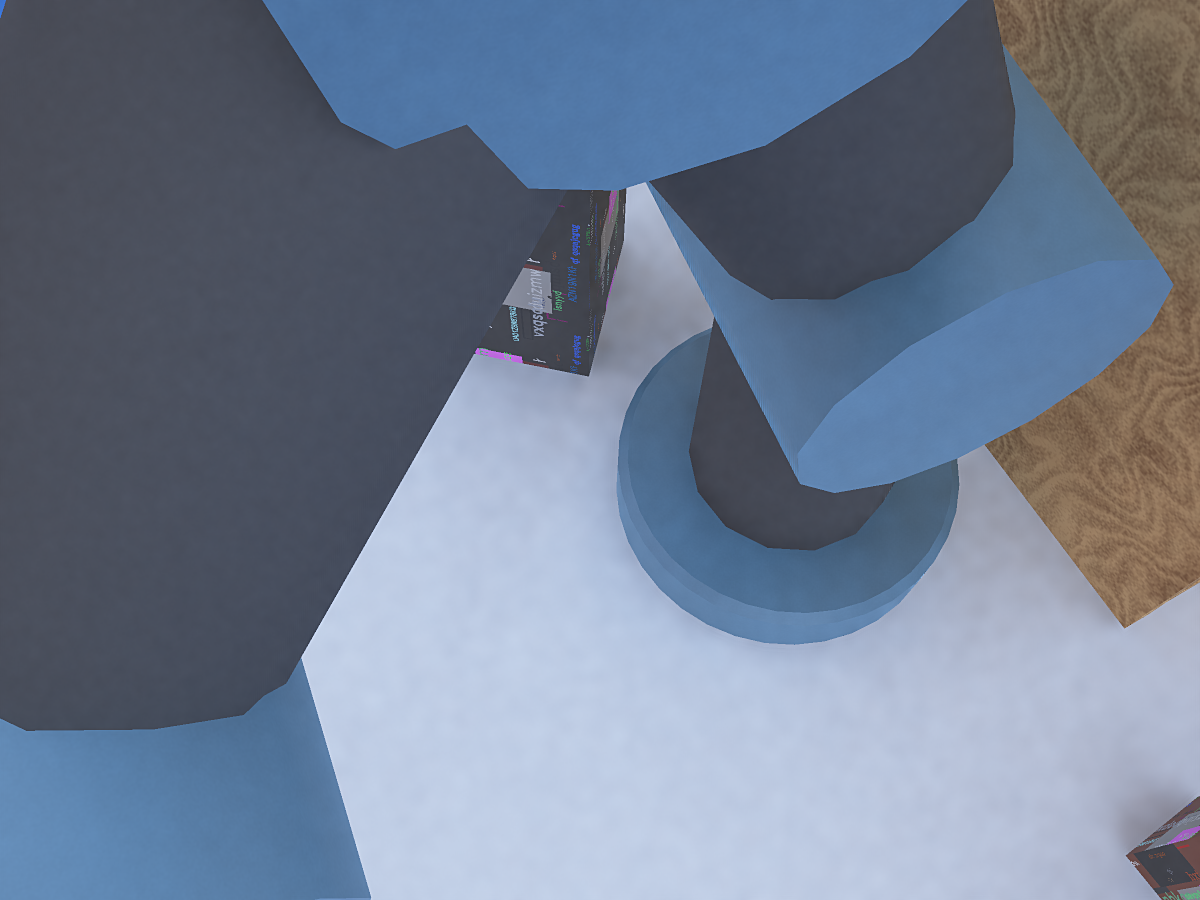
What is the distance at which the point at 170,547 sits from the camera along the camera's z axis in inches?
6.80

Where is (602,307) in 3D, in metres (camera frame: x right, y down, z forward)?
(0.001, -0.066, 0.536)

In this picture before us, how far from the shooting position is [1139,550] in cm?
45.6

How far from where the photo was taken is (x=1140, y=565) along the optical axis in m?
0.46

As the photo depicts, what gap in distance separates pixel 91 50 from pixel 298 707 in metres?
0.13

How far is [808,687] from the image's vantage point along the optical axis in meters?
0.48

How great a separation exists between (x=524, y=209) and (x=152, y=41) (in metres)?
0.05

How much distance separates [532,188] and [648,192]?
0.43m

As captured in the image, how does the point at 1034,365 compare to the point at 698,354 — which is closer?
the point at 1034,365

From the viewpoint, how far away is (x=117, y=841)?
0.18 meters

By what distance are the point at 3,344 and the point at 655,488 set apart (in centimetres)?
33.6

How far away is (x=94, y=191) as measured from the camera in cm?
14.8

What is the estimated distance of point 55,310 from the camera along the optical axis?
15.4cm

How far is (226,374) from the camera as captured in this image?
15.9 centimetres

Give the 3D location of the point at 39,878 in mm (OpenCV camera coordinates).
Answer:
(-85, 65, 174)

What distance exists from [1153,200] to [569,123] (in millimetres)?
281

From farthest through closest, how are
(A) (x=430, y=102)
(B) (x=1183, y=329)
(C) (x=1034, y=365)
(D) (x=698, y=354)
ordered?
1. (D) (x=698, y=354)
2. (B) (x=1183, y=329)
3. (C) (x=1034, y=365)
4. (A) (x=430, y=102)

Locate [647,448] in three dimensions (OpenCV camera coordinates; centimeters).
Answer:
(2.0, -0.1, 48.5)

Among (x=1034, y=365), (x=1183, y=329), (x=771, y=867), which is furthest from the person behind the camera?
(x=771, y=867)

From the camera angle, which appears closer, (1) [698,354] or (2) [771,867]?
(2) [771,867]

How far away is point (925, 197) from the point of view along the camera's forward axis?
250mm

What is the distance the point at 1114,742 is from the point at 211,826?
1.292ft

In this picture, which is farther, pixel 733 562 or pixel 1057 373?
pixel 733 562
